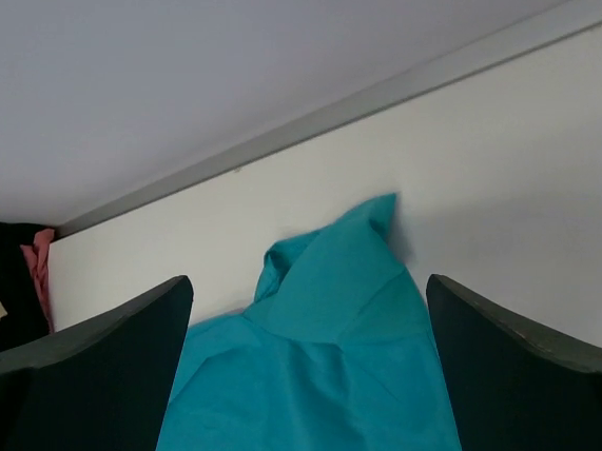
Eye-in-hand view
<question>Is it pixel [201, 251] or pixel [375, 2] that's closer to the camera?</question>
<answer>pixel [375, 2]</answer>
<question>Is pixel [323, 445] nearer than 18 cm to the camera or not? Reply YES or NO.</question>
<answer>NO</answer>
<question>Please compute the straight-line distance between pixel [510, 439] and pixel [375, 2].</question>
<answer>25.8 cm</answer>
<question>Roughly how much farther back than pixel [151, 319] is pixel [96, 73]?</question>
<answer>19.3 cm</answer>
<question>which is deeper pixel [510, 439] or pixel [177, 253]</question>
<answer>pixel [177, 253]</answer>
